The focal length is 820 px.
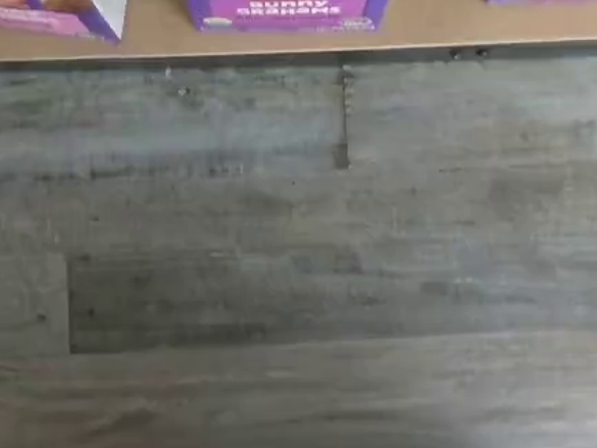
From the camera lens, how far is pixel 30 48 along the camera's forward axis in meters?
0.63

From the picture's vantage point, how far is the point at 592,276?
69.4cm

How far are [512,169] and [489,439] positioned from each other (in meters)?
0.22

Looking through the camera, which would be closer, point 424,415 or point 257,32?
point 257,32

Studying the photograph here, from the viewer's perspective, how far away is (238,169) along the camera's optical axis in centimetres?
69.6

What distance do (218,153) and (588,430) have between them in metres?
0.38

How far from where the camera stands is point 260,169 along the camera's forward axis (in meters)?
0.70

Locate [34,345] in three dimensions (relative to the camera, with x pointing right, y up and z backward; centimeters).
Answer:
(-22.0, -10.1, -68.3)

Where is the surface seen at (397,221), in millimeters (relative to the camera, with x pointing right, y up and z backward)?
(83, 2, -694)

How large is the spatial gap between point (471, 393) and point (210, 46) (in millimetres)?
349

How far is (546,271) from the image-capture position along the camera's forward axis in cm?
69.4

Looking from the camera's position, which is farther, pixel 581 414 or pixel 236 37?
pixel 581 414

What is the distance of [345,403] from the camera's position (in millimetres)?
682

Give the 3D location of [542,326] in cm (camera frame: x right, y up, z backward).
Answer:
(20.1, -8.4, -69.0)

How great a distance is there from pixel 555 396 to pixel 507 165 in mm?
193

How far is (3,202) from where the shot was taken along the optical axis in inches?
27.20

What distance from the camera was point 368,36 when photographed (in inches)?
24.98

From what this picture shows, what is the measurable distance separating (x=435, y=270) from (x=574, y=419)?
164 millimetres

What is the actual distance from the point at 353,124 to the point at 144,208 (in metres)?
0.19

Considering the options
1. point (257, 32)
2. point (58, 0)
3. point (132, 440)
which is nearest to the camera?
point (58, 0)

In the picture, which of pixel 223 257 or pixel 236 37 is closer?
pixel 236 37

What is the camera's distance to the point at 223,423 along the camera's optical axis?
67.9 centimetres

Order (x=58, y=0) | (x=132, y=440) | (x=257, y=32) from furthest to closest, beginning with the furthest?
1. (x=132, y=440)
2. (x=257, y=32)
3. (x=58, y=0)
